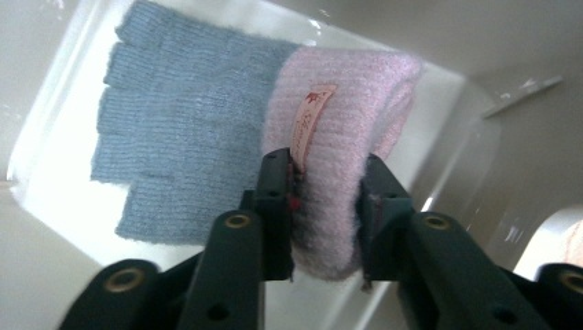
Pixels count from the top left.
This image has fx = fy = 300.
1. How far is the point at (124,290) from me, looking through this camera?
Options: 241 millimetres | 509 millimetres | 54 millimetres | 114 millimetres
54 millimetres
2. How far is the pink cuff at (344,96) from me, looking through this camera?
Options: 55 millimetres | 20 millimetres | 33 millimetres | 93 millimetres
93 millimetres
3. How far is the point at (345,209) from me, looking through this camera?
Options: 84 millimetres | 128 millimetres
84 millimetres
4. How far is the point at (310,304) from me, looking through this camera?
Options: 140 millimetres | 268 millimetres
140 millimetres
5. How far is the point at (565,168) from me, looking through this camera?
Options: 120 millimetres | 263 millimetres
120 millimetres
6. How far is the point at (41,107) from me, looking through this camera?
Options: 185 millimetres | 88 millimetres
185 millimetres
